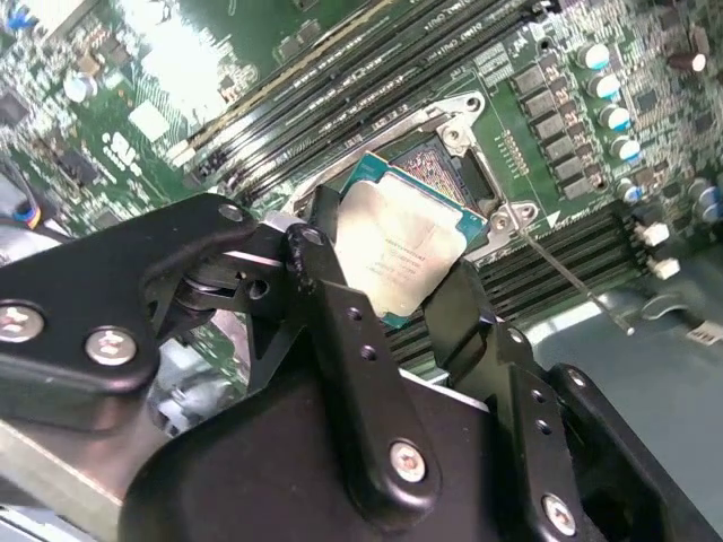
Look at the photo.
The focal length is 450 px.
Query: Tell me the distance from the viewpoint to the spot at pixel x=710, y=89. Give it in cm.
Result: 17.4 centimetres
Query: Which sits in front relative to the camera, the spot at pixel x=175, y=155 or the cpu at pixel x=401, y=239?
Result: the cpu at pixel x=401, y=239
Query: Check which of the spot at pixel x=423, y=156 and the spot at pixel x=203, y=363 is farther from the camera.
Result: the spot at pixel x=203, y=363
